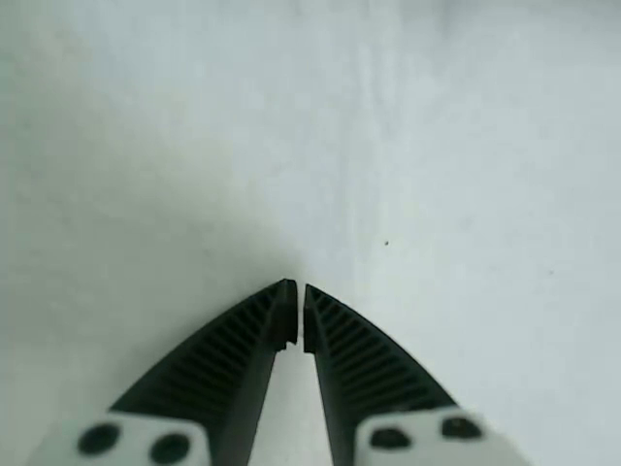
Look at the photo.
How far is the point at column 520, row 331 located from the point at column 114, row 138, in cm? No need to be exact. 13
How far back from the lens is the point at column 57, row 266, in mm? 117
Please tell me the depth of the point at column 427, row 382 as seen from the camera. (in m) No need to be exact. 0.09
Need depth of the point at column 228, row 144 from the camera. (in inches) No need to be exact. 5
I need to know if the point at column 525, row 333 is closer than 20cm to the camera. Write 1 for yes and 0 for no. 1
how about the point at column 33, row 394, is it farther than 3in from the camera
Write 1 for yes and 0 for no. 1
